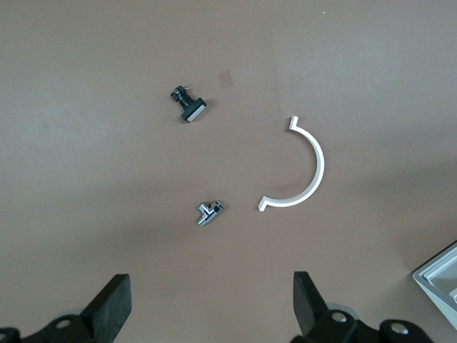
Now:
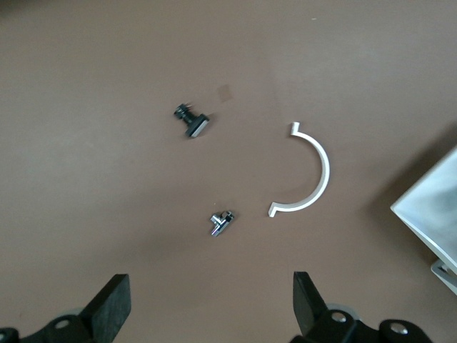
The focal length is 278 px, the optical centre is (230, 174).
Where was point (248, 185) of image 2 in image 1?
[240, 176]
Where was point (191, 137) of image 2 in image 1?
[186, 121]
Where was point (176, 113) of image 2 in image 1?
[172, 94]
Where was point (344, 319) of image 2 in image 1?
on the gripper
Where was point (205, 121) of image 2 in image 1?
[202, 106]
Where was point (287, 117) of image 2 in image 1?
[286, 110]
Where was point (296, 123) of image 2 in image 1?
[295, 118]
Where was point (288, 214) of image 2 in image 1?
[278, 210]
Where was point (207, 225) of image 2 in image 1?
[194, 214]
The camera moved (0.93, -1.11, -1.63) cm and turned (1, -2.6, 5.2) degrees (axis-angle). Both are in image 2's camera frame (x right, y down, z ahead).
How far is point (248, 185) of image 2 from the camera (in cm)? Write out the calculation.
In image 1: (240, 176)
Lens distortion: small
With the camera's turn undone = (240, 176) rotated by (-1, 2.6, -5.2) degrees = (253, 179)
Shift in y = 179 - 185 = -6 px, too small to triangulate
Depth by eye ~ 56.4 cm
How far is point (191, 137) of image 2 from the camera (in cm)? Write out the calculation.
In image 1: (186, 121)
Lens distortion: small
With the camera's turn undone = (186, 121) rotated by (-1, 2.6, -5.2) degrees = (195, 130)
Shift in y = 130 - 137 = -7 px, too small to triangulate
Depth by eye ~ 55.2 cm
